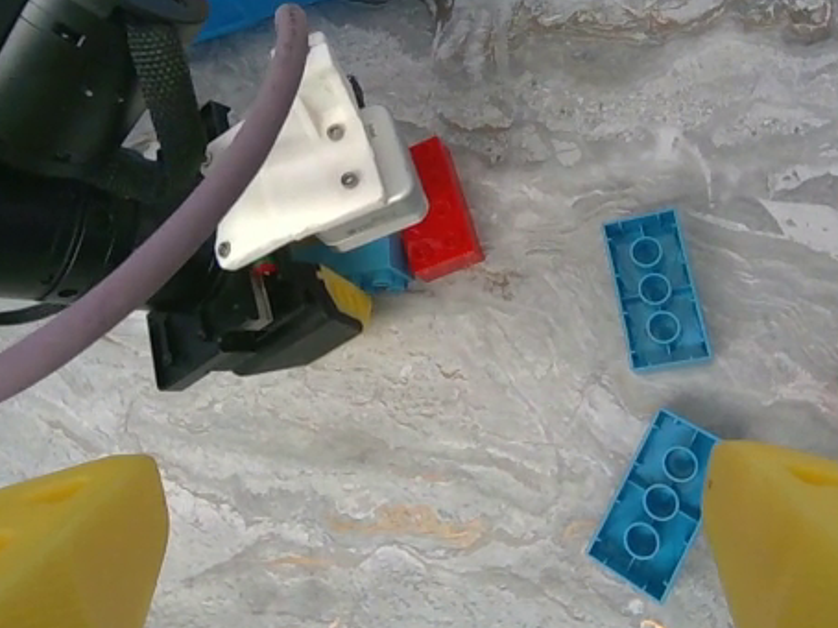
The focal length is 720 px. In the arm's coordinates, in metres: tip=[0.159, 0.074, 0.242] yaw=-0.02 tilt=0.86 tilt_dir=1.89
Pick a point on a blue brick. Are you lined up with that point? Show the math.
Blue brick: pixel (646, 532)
Spot straight below the gripper: (632, 475)
Offset right in the picture ~ 0.002 m
Offset up in the picture ~ -0.020 m
Picture right, in the arm's axes = (cos(yaw), sin(yaw)) = (cos(-0.02), sin(-0.02)) = (1.000, -0.020)
Picture up, in the arm's axes = (-sin(yaw), cos(yaw)) = (0.020, 1.000)
Move = offset right * picture right + offset up * picture up = 0.002 * (1.000, -0.020) + (-0.020) * (0.020, 1.000) = (0.002, -0.020) m
Target = tip + move = (0.159, 0.074) + (0.002, -0.020) = (0.161, 0.054) m
Length of the move = sqrt(0.002**2 + (-0.020)**2) = 0.02010 m
Lined up (within 0.02 m)? 0.02010 >= 0.02, so no
